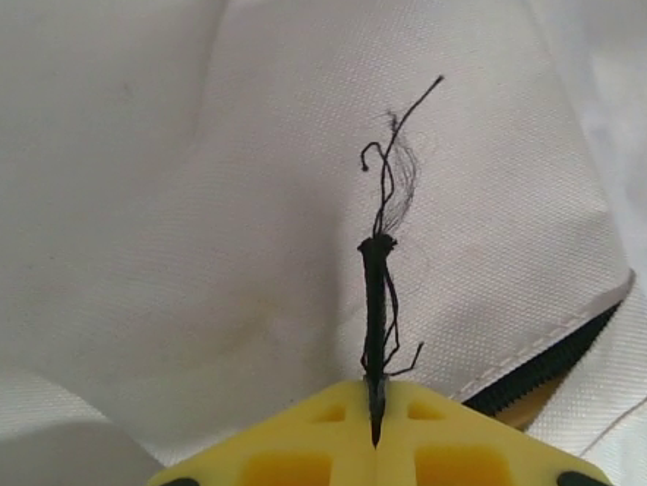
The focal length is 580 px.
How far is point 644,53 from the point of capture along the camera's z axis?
25.1 cm

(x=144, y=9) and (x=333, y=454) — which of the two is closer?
(x=333, y=454)

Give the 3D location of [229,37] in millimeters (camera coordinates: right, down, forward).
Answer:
(-25, -55, 152)

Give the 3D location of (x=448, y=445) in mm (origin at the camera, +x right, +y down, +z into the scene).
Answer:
(16, 25, 73)

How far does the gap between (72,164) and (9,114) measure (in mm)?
21

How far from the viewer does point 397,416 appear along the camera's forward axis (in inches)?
3.16

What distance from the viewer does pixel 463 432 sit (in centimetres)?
7.5

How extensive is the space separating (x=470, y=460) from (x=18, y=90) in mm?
144

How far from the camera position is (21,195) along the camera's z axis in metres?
0.153

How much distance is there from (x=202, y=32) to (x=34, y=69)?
45 millimetres

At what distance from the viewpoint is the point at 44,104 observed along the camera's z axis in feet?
0.509

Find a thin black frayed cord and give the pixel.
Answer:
[375, 289]

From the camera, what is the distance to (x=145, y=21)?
160 millimetres

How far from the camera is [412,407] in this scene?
8.4 centimetres

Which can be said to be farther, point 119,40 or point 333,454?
point 119,40

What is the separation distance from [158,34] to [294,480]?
0.129 meters

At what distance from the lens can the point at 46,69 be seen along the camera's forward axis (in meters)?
0.156

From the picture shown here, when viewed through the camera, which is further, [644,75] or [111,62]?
[644,75]
